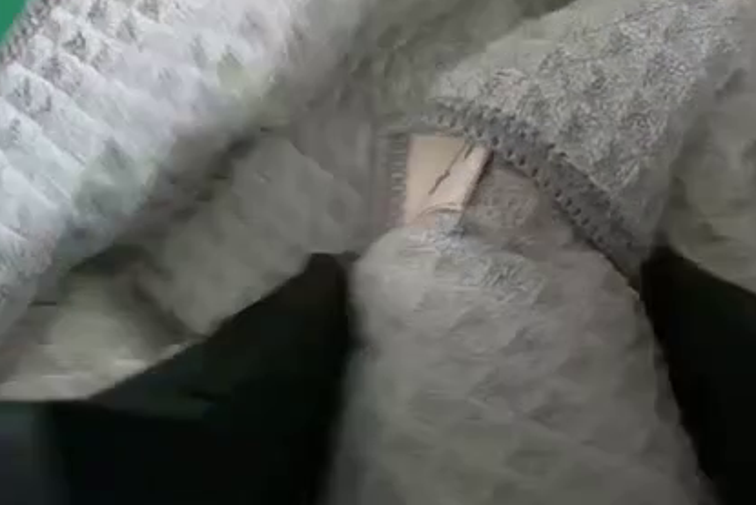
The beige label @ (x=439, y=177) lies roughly 3 centimetres from the fingertips.
